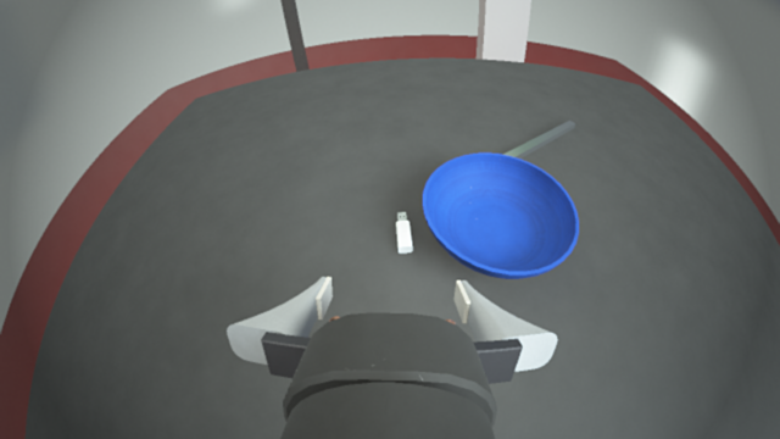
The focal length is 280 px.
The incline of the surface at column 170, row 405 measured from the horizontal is 0 deg.
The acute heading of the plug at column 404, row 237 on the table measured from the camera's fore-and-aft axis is 2 deg.
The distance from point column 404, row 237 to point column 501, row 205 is 11.1 cm.
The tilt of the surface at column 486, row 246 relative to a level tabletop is 0 deg.
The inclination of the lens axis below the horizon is 49 deg.
